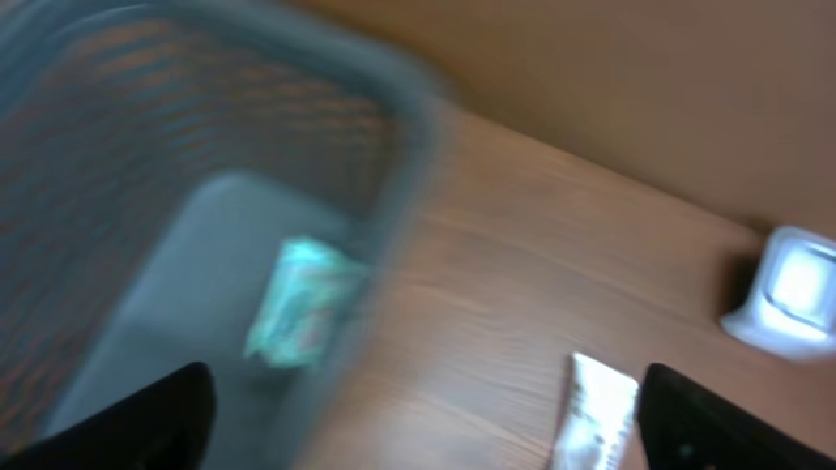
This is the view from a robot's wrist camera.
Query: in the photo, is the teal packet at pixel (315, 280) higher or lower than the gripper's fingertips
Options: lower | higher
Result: higher
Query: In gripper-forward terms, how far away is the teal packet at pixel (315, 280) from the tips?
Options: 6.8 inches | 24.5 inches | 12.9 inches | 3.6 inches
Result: 12.9 inches
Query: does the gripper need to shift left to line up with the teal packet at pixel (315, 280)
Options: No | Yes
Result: Yes
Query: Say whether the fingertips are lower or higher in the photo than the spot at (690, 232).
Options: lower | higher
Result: lower
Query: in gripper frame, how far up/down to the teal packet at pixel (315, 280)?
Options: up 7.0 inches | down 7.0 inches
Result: down 7.0 inches
